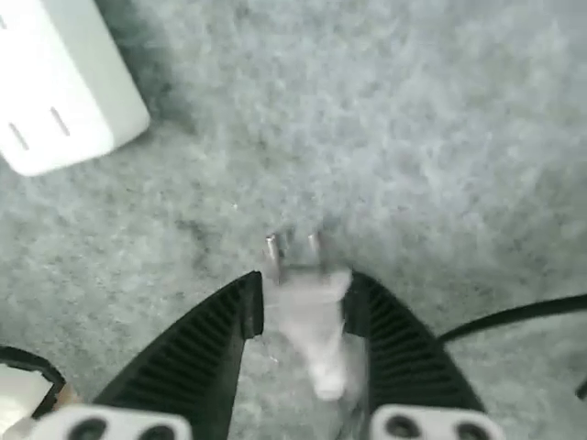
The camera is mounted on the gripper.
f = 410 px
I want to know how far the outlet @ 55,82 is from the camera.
3.4 in
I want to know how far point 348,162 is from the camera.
4.3 in
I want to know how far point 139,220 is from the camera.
5.1 in
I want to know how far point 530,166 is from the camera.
4.1 in
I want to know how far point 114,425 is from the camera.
2.8 in
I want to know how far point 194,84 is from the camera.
4.1 in
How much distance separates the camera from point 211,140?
4.4 in
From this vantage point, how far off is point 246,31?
3.8 in
